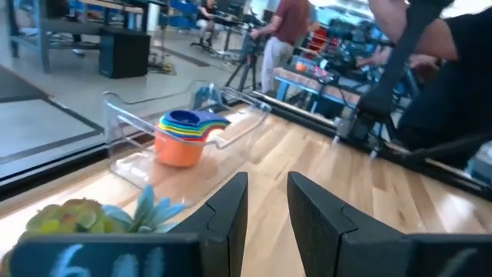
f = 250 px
Lateral offset, tool tip to the cups seen at <183, 138>, in cm? Digits only. Use signs: + is right. Answer: -10.7
What is the projected distance from the fingertips to the cups seen at <183, 138> along the approach direction, in cm? Digits only. Answer: 25.2
